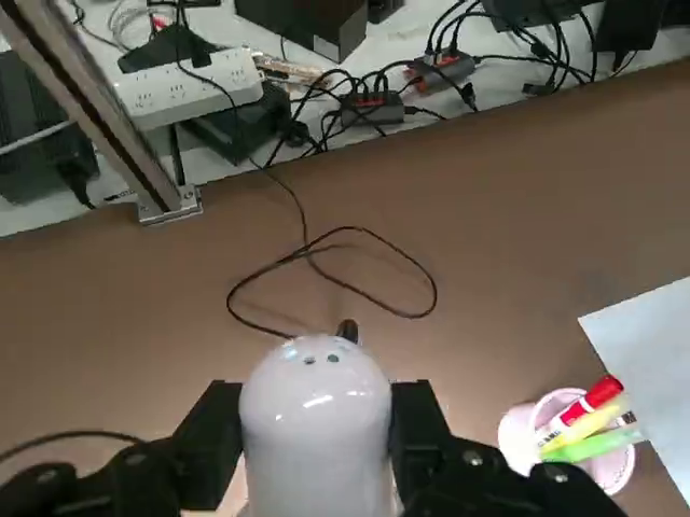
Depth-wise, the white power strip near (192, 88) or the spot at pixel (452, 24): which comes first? white power strip near (192, 88)
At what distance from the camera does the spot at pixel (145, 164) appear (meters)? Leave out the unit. 0.478
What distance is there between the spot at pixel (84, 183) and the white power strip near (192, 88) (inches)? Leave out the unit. 8.0
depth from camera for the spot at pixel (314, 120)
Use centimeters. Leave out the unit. 64.6
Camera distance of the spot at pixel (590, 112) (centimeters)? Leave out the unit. 64.1
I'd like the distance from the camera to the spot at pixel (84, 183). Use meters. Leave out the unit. 0.579
